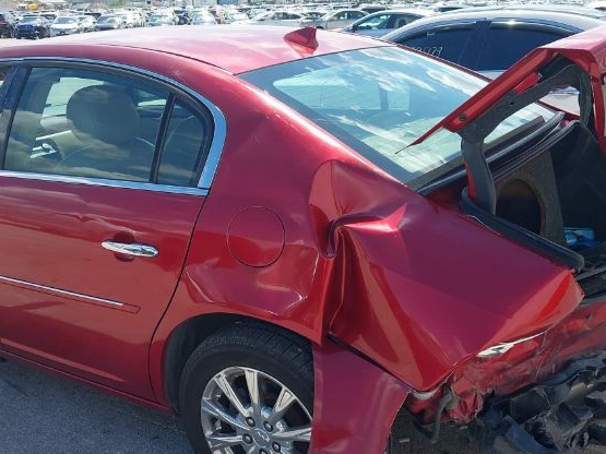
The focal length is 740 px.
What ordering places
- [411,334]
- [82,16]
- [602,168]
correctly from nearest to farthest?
[411,334] → [602,168] → [82,16]

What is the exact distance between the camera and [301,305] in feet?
7.83

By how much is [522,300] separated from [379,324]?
435 millimetres

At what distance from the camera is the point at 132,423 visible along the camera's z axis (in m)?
3.43

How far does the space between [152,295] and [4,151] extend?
1.08m

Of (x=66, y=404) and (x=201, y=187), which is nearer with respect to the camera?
(x=201, y=187)

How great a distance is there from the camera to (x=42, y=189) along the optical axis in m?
3.06

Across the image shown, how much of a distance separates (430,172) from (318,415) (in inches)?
36.3

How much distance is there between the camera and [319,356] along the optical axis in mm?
2400

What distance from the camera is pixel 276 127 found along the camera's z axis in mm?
2584

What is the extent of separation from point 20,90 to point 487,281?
2.24 metres

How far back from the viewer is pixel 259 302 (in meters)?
2.47

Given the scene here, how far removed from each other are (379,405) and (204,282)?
0.75 m

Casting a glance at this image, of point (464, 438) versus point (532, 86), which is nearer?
point (532, 86)

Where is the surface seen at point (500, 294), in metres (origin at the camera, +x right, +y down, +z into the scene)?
(0.58, 0.20, 2.18)

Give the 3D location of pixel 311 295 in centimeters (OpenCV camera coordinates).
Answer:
(3, 22, 236)

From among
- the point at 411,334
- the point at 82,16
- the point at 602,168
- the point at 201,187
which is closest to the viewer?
the point at 411,334

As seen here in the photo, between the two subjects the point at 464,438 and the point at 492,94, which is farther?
the point at 464,438

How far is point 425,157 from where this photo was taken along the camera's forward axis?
2.71 meters

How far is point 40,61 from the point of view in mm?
3278

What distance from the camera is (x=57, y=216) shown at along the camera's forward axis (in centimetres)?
298

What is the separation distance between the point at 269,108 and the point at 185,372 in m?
1.04

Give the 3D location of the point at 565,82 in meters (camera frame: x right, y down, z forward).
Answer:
(0.78, -0.43, 2.22)
